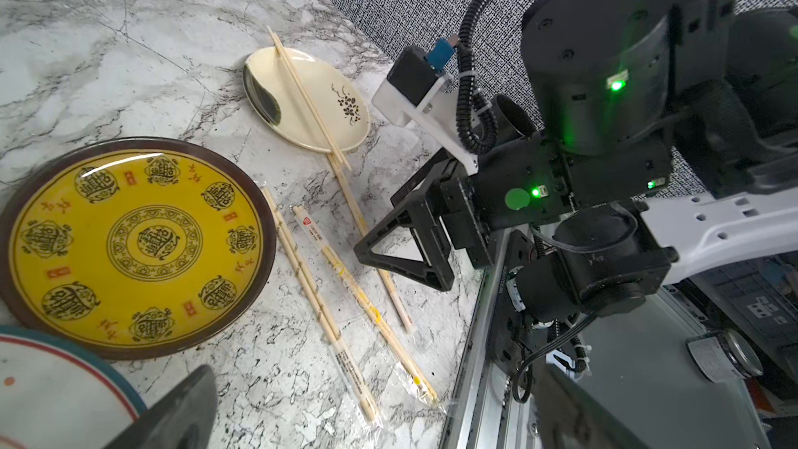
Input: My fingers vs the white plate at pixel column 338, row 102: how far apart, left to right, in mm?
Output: 39 millimetres left
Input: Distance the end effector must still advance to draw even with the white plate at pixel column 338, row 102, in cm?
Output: 34.4 centimetres
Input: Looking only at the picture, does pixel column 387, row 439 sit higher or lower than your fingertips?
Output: lower
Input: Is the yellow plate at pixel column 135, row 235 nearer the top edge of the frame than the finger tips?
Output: yes
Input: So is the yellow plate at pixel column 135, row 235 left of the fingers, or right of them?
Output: left
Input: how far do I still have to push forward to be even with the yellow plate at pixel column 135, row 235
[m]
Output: 0.115 metres
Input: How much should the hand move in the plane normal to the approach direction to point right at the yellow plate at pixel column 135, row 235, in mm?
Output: 155 millimetres left and 27 millimetres down
